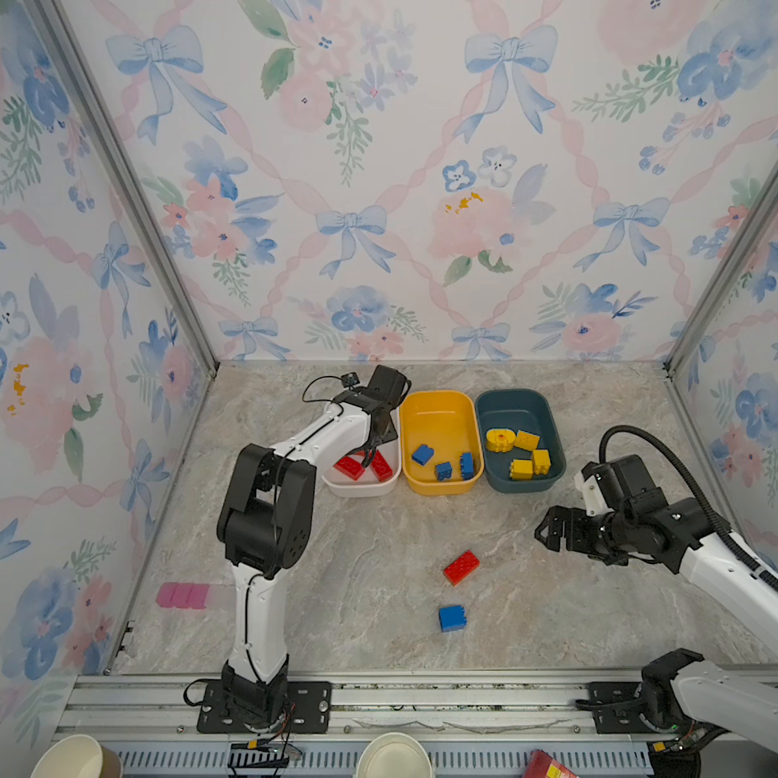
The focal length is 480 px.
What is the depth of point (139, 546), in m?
0.965
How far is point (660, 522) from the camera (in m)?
0.563
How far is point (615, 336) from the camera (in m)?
1.211
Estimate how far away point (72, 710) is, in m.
0.766
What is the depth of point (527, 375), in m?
1.213
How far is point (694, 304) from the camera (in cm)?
113.0
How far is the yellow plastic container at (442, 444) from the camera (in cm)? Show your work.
Actual size ≈ 23.8 cm
Opposite edges: (442, 390), (442, 497)
Size in pixels = 497 − 390 = 107 px
Distance = focal length × actual size ÷ size in pixels = 480 × 23.8 ÷ 107 = 106.8 cm
